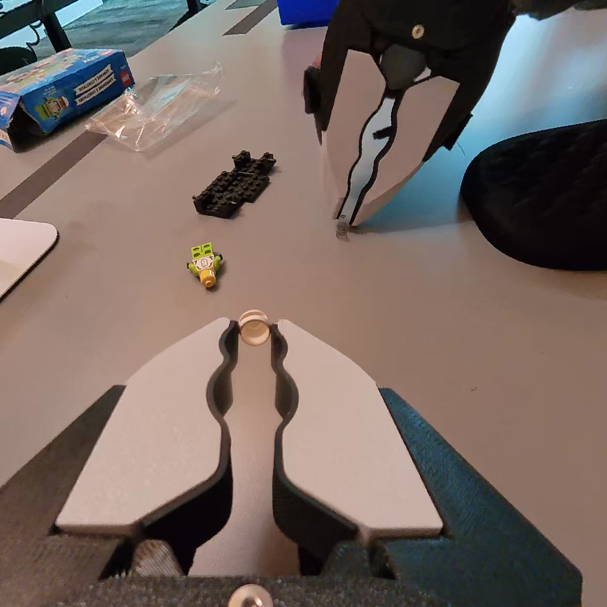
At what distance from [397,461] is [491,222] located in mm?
217

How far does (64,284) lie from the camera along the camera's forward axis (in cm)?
27.4

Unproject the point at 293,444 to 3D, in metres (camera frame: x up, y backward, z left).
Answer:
(-0.030, -0.075, 0.002)

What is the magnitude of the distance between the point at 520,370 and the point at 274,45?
23.71 inches

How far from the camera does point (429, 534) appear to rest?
6.1cm

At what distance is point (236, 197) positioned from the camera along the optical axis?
31.7 centimetres

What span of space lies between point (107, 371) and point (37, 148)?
0.40m

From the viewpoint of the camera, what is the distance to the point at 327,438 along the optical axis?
78 mm

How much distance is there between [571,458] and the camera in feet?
0.53

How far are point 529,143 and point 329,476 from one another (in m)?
0.30

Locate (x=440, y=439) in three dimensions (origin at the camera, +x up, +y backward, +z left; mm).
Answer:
(-30, -82, -29)

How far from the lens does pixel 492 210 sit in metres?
0.26

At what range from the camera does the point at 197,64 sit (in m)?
0.61

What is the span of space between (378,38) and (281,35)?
0.49 meters

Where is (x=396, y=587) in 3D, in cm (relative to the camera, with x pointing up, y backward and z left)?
(-3.9, -4.9, -1.3)

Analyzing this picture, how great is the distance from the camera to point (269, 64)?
55.1 cm

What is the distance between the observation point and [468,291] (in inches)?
9.14
